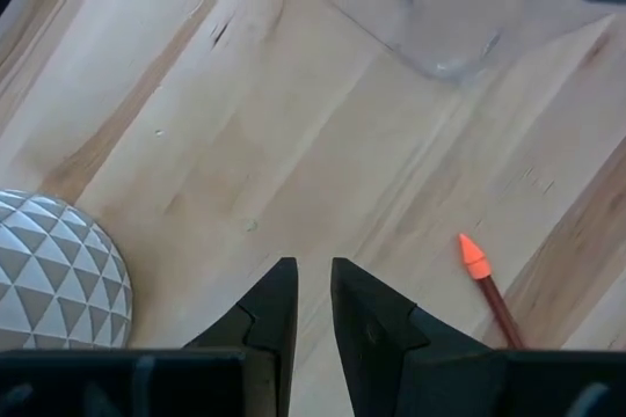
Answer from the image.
Q: Is the target, the red-brown pencil at pixel (477, 264), left or right of where the fingers are?
A: right
